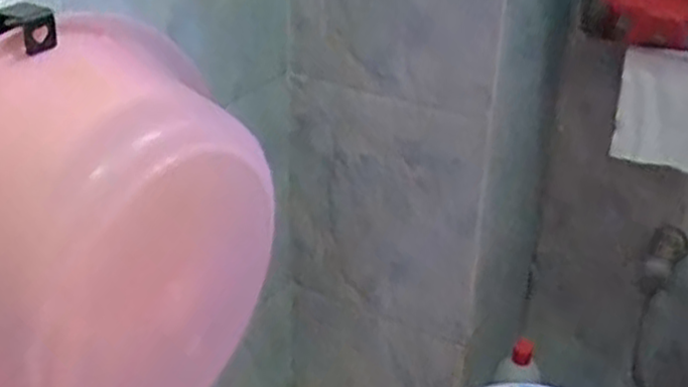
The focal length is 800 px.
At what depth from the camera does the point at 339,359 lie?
110.4 centimetres

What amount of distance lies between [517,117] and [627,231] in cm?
22.2

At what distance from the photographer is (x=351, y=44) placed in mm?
926

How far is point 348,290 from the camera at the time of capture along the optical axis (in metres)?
1.056

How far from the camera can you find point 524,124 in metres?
1.064

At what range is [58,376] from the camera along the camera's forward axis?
54.4 cm

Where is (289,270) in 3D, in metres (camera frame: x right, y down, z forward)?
(-0.075, 0.106, 1.104)

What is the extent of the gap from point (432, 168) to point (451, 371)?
29.7 centimetres

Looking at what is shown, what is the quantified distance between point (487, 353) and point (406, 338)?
10.6cm

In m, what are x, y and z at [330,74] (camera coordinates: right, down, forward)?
(-0.016, -0.143, 0.950)

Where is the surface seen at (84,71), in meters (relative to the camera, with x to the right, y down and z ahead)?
(-0.197, -0.093, 0.600)

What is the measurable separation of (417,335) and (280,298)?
0.210 m

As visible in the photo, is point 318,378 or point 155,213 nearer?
point 155,213

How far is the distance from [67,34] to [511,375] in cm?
71.5

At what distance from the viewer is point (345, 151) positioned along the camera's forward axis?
970 millimetres

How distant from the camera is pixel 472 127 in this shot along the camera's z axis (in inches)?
33.85

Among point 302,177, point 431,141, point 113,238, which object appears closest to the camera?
point 113,238

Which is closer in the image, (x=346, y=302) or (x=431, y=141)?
(x=431, y=141)

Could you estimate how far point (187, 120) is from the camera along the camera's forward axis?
0.627 m

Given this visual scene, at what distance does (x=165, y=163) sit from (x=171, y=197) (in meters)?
0.026

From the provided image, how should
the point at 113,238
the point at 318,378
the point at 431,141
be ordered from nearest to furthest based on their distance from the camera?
the point at 113,238 < the point at 431,141 < the point at 318,378

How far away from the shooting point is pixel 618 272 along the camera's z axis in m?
1.114

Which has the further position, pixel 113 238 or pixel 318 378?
pixel 318 378
